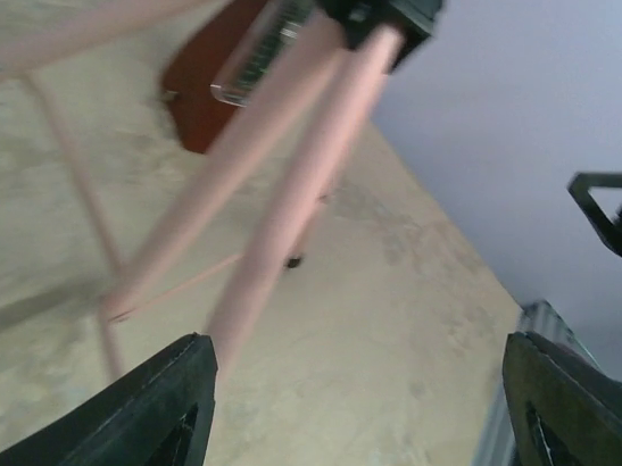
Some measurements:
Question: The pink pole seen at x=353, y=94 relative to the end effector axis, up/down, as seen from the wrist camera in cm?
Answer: 4.4 cm up

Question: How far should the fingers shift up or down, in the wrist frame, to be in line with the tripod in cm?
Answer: 5.4 cm up

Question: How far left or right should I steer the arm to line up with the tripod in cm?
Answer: 0.5 cm left

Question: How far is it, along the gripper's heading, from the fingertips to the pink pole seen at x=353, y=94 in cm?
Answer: 5.6 cm

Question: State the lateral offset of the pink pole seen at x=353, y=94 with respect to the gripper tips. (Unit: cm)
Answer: 0.2 cm left

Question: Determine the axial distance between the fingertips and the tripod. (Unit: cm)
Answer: 6.4 cm

